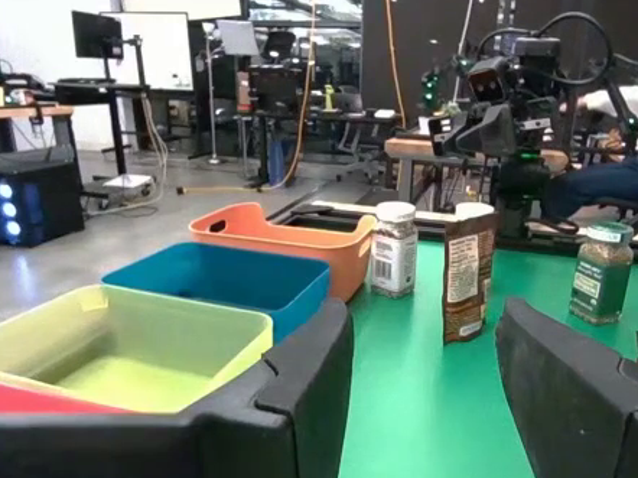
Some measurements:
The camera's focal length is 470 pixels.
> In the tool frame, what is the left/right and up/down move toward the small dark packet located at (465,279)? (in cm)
7 centimetres to the right, then 13 centimetres down
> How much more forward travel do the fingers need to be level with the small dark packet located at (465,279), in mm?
314 millimetres
